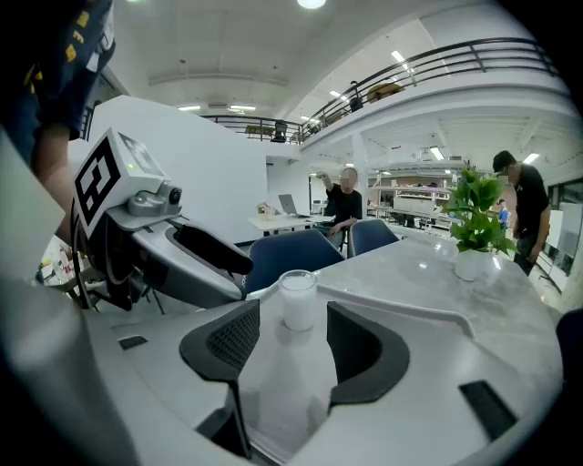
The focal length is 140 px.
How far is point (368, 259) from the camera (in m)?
0.43
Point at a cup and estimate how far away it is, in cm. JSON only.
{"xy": [298, 296], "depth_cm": 17.4}
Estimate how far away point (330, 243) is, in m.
0.55
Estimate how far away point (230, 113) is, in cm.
464.9
